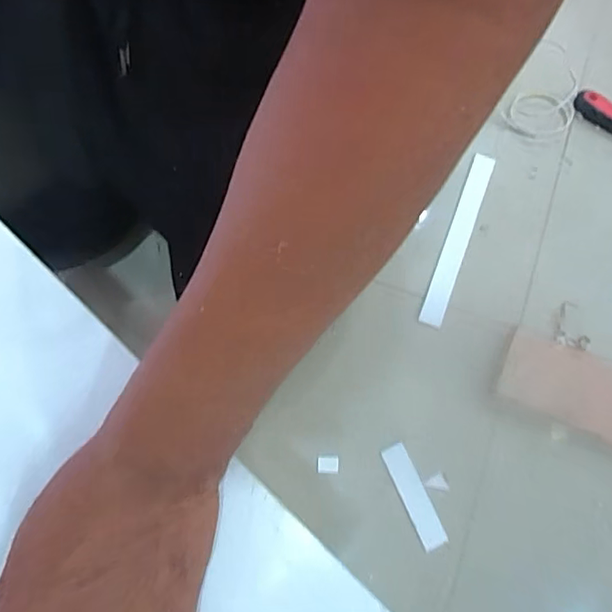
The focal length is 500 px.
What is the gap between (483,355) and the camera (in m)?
0.579

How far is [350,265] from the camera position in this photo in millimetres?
184

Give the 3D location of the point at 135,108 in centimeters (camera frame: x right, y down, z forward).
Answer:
(-14.1, -16.4, 41.8)

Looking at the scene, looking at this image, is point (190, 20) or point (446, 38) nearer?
point (446, 38)

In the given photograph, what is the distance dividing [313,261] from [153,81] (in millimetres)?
308

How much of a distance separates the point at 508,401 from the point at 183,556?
436mm

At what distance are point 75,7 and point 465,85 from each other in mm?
377

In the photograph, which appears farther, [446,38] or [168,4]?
[168,4]

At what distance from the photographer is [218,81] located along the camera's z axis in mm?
405

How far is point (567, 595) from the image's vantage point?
19.71 inches

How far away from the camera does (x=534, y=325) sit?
1.923ft

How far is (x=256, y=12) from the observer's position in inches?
14.86

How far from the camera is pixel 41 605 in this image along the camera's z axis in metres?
0.206

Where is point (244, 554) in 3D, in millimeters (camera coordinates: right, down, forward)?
(-33, 132, 267)

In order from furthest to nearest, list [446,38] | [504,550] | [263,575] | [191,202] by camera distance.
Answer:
[504,550] > [191,202] > [263,575] > [446,38]

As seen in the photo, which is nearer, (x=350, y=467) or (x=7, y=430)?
(x=7, y=430)

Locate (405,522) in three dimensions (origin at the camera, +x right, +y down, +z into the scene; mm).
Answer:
(103, 226, 526)

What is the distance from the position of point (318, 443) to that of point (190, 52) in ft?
1.300

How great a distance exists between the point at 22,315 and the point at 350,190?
232 mm

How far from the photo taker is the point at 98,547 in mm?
215

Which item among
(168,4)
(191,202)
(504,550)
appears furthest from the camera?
(504,550)

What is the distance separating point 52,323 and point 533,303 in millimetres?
514

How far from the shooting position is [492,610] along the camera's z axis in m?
0.496
